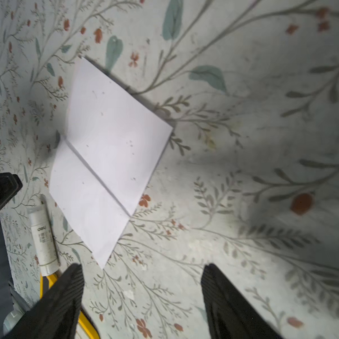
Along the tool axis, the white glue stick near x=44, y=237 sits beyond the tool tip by fifteen centimetres.
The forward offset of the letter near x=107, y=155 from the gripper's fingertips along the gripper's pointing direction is ten centimetres.
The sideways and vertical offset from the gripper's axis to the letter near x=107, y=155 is three centimetres to the left and one centimetre up.
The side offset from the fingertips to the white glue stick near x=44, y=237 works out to fourteen centimetres to the left.
